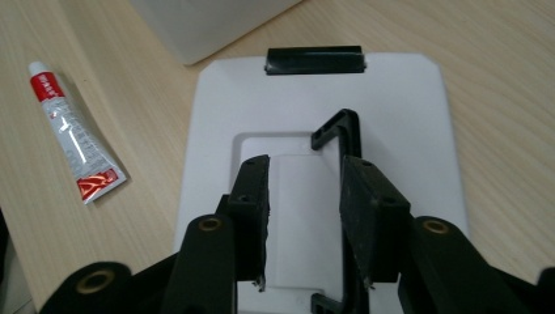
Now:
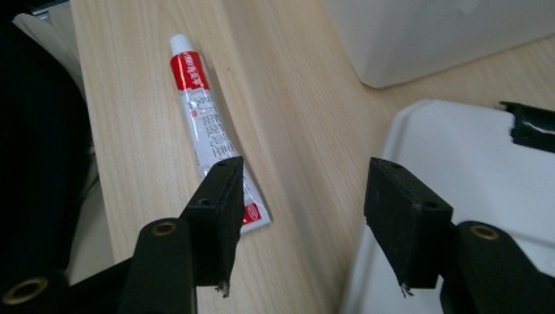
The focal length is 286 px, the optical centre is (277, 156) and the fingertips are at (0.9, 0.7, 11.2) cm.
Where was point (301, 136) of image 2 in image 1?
[144, 113]
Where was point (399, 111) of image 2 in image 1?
[199, 75]
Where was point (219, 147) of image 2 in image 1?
[76, 135]
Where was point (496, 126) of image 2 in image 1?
[256, 67]
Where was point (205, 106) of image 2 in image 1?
[60, 109]
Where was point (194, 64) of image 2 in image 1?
[48, 80]
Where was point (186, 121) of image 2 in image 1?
[48, 124]
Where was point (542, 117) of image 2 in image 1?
[285, 51]
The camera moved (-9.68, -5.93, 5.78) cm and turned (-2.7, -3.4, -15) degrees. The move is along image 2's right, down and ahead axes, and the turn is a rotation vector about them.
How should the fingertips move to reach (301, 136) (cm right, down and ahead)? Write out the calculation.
In image 1: (144, 113)
Lens distortion: small
Corrected for the turn = (144, 113) rotated by (2.7, 3.4, 15) degrees = (180, 70)
Parallax in x = 180 − 301 = -121 px
Pixels from centre = 180 − 277 = -97 px
Depth = (focal length × move right − pixels from centre × move ahead) / parallax = (286 × (-9.68) − (-97) × 5.78) / (-121) = (-2768.48 − (-560.66)) / (-121) = -2207.82 / (-121) = 18.2 cm
Right of the camera = (x − centre x) × depth / focal length = (301 − 277) × 18.2 / 286 = 1.5 cm
Down from the camera = (y − centre y) × depth / focal length = (136 − 156) × 18.2 / 286 = -1.3 cm
Offset = (right, down, depth) − fingertips = (1.5, -1.3, 18.2) − (0.9, 0.7, 11.2) = (0.6, -2.0, 7.0) cm
Would closing now pinch that exact spot? no
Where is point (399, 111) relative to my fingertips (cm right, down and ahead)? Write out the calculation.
In image 1: (199, 75)
Lens distortion: small
Corrected for the turn = (199, 75) rotated by (2.7, 3.4, 15) degrees = (241, 46)
Parallax in x = 241 − 399 = -158 px
Pixels from centre = 241 − 277 = -36 px
Depth = (focal length × move right − pixels from centre × move ahead) / parallax = (286 × (-9.68) − (-36) × 5.78) / (-158) = (-2768.48 − (-208.08)) / (-158) = -2560.4 / (-158) = 16.2 cm
Right of the camera = (x − centre x) × depth / focal length = (399 − 277) × 16.2 / 286 = 6.9 cm
Down from the camera = (y − centre y) × depth / focal length = (111 − 156) × 16.2 / 286 = -2.5 cm
Offset = (right, down, depth) − fingertips = (6.9, -2.5, 16.2) − (0.9, 0.7, 11.2) = (6.0, -3.2, 5.0) cm
Would closing now pinch that exact spot? no
